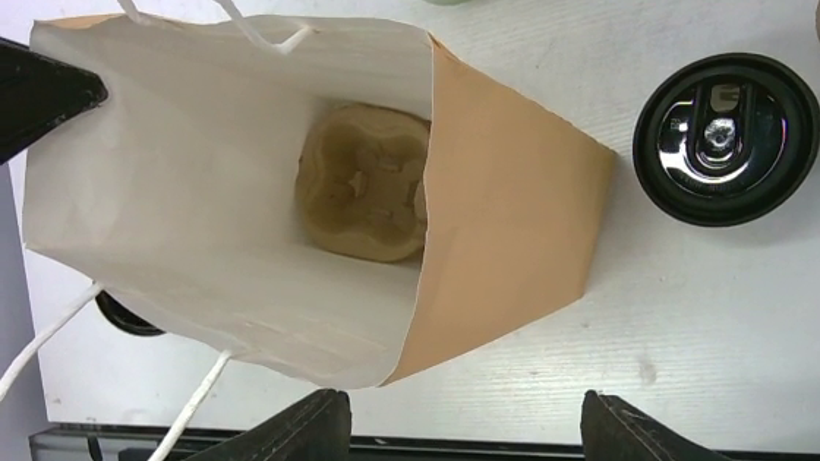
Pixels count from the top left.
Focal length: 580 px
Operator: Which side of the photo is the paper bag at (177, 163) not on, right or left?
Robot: right
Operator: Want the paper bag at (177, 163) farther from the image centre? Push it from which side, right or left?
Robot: right
